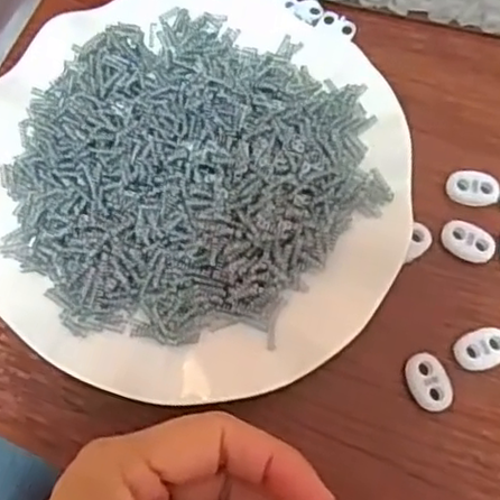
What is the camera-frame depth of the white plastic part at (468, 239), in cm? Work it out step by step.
Edges: (442, 229), (494, 255)
Real size parallel to the image plane ≈ 2.5 cm
Size in pixels = √((494 - 442)² + (255 - 229)²) = 58 px
Focal length ≈ 720 px
Depth = focal length · real size / size in pixels = 720 · 2.5 / 58 = 31.0 cm
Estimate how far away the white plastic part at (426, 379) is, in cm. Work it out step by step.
Edges: (414, 354), (443, 411)
Real size parallel to the image plane ≈ 2.6 cm
Size in pixels = √((443 - 414)² + (411 - 354)²) = 64 px
Depth = focal length · real size / size in pixels = 720 · 2.6 / 64 = 29.2 cm
